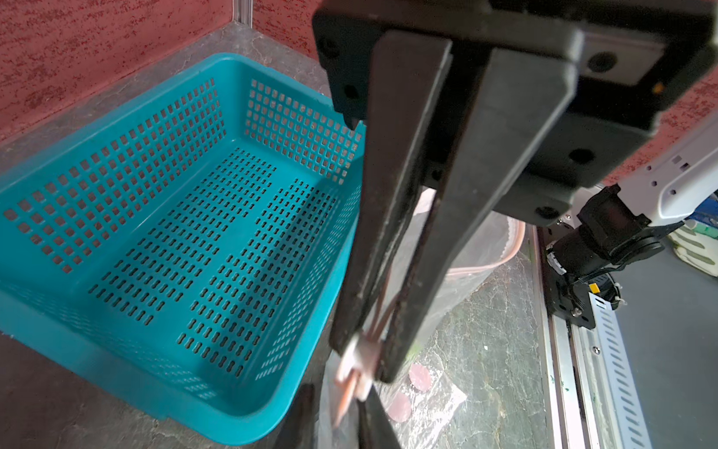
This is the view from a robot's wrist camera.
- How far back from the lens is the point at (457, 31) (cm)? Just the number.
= 7.6
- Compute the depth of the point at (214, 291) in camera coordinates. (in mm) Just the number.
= 302
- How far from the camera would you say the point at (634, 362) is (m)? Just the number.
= 0.440
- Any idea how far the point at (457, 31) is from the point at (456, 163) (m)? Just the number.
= 0.032
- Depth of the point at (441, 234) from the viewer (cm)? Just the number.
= 7.1
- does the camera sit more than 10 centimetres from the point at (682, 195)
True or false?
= true
